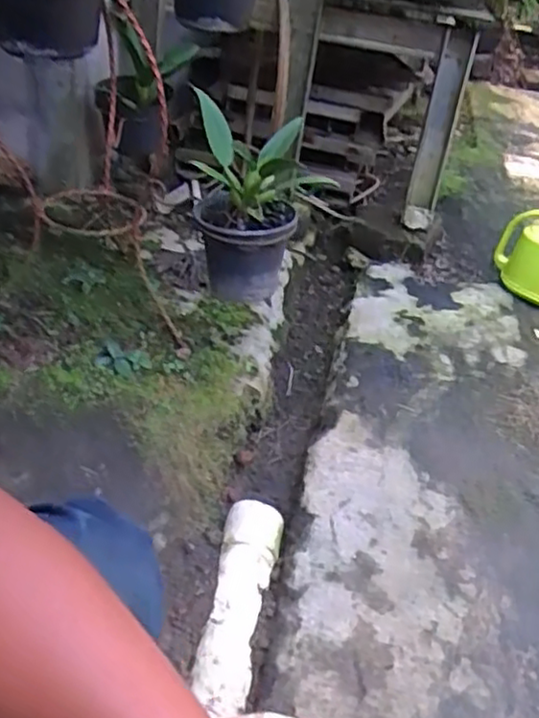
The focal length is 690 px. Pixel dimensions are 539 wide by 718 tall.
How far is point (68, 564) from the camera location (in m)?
0.353

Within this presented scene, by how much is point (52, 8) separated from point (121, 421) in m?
0.616

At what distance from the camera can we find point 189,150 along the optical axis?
1812 millimetres

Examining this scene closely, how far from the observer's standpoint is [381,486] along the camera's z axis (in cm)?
107.3

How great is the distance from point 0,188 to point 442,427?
1.073 meters

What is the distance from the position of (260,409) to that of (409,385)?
0.276 m

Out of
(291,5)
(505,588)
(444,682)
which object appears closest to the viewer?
(444,682)

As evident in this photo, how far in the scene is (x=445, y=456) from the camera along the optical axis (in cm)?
113.8

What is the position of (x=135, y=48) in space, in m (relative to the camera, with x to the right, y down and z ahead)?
(-0.269, -0.625, 1.371)

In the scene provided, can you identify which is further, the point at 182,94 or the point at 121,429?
the point at 182,94

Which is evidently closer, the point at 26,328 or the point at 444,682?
the point at 444,682

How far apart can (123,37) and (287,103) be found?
0.471 meters

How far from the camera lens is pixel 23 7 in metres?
0.805

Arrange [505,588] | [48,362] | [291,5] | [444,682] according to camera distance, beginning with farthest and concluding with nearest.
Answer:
[291,5], [48,362], [505,588], [444,682]

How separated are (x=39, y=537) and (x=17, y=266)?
1.221m

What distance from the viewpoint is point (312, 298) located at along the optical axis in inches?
64.95

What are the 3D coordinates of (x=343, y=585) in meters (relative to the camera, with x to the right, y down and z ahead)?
(0.098, 0.298, 0.928)

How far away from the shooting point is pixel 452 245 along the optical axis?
1736 millimetres

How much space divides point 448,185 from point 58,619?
1.988 m

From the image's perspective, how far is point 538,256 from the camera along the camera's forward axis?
152.9cm

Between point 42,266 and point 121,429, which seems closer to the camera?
point 121,429

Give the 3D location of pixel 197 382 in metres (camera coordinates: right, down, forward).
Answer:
(-0.128, 0.041, 1.230)

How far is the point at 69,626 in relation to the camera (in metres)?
0.325
